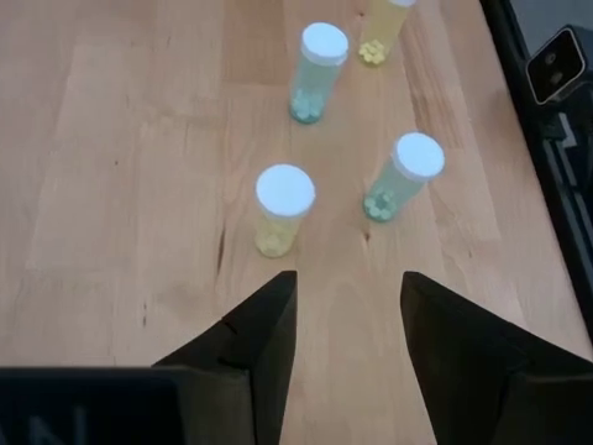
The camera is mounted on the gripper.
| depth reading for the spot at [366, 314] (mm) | 235 |
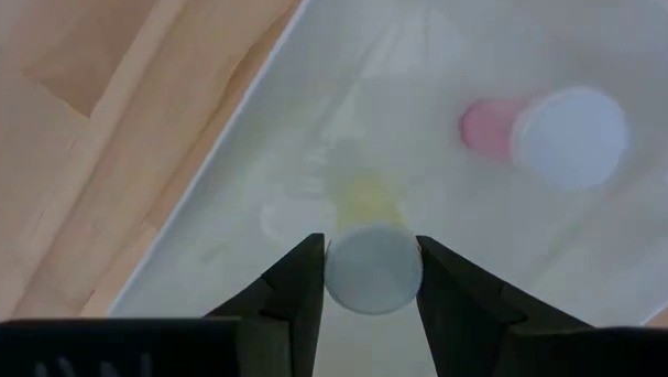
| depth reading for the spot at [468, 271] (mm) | 77 |
